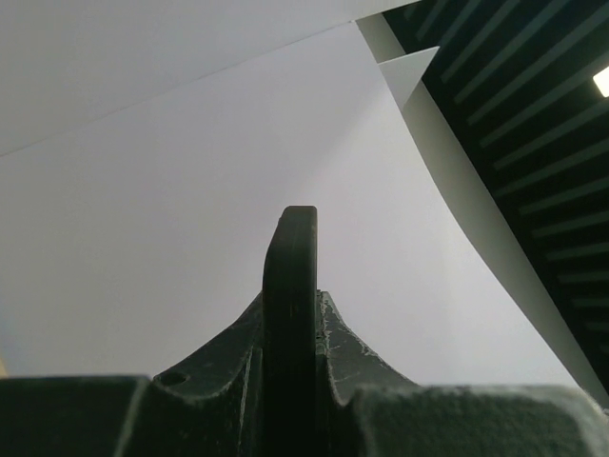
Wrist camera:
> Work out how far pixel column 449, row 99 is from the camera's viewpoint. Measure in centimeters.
274.3 cm
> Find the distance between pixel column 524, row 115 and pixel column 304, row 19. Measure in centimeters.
192.6 cm
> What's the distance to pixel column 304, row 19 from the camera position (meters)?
0.862 m
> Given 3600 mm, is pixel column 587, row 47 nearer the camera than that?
yes
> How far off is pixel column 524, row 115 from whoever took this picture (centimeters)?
229.8 cm
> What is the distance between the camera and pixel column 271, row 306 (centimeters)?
9.9 cm
